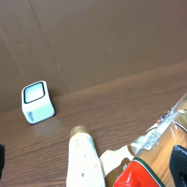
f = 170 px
How far ahead of your fingertips is the gold cap at 80,130, counting only the way the gripper faces? Tell me briefly. Answer: Approximately 0.212 m.
How much farther forward along the gripper's pointing direction is the long red-and-orange noodle pack at 183,139 than the fingertips? Tell me briefly. Answer: 0.099 m or so.
Should you shift left or right to be lined up with the gold cap at 80,130? Tell me briefly. Answer: Left, that's it.
How far must the arm move sideways so the gripper is aligned with the long red-and-orange noodle pack at 183,139? Tell me briefly. Answer: Something like 0.121 m right.
